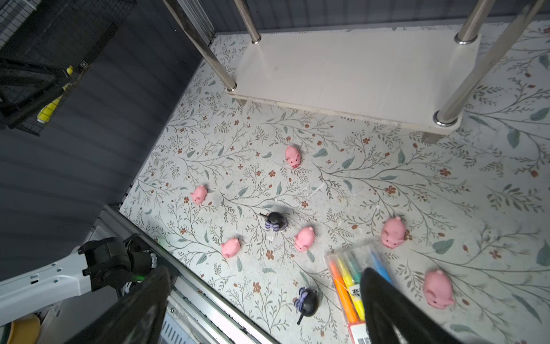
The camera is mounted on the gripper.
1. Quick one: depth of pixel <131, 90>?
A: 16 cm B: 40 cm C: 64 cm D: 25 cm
C
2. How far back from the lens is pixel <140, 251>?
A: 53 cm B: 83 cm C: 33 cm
A
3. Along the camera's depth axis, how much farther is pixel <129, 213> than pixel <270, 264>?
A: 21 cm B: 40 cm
A
